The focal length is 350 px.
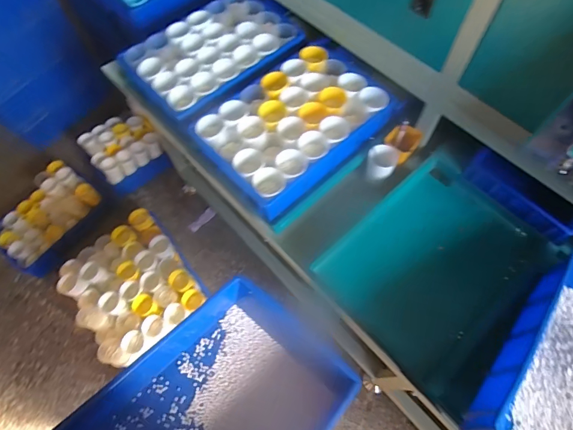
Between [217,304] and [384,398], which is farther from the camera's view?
[384,398]

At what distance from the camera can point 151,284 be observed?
108.1 cm

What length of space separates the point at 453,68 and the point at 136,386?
75.8cm

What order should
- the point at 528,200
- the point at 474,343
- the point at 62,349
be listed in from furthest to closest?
the point at 62,349 → the point at 528,200 → the point at 474,343

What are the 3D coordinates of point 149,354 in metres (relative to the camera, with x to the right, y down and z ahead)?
(-0.205, 0.208, 0.531)

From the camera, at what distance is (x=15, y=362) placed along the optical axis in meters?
1.19

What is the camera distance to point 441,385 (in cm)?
62.1

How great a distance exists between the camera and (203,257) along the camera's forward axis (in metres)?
1.38

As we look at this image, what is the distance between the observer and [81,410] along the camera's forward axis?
0.45 m

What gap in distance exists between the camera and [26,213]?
52.32 inches

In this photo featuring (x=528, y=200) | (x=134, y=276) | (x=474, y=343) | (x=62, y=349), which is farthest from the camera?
(x=62, y=349)

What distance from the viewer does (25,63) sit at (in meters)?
1.35

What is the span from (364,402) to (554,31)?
107.2 cm

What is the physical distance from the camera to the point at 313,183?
785 millimetres

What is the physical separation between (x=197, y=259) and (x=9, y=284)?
2.401ft

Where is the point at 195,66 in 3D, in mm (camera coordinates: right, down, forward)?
(-220, -360, 858)

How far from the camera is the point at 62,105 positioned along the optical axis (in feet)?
5.01

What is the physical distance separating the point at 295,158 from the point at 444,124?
34.2cm

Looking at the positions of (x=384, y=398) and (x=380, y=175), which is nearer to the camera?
(x=380, y=175)

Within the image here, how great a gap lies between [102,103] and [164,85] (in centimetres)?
97.1

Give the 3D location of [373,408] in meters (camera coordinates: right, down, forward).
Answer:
(0.277, 0.613, 1.122)

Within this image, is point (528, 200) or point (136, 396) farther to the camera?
point (528, 200)

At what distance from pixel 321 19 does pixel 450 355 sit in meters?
0.80
